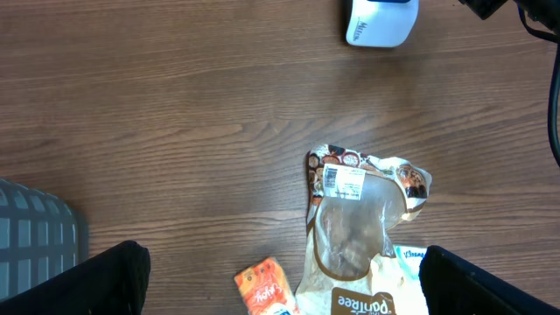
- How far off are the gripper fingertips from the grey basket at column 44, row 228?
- The gap from the gripper tips to the grey basket at column 44, row 228 is around 27.6 centimeters.
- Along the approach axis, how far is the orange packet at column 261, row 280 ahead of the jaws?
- In the pointing direction, the distance still to close between the jaws and the orange packet at column 261, row 280 is 15.8 centimeters.
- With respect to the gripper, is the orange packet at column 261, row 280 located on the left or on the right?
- In the photo, the orange packet at column 261, row 280 is found to the left of the gripper.
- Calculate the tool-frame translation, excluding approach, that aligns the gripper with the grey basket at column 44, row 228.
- The sideways and vertical offset from the gripper's axis to the grey basket at column 44, row 228 is 22.0 centimeters left and 10.1 centimeters down.
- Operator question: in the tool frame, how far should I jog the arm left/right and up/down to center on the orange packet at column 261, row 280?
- In the end effector's frame, pointing the fingers straight at the orange packet at column 261, row 280 calls for a shift of 2.3 centimeters left and 19.4 centimeters down.
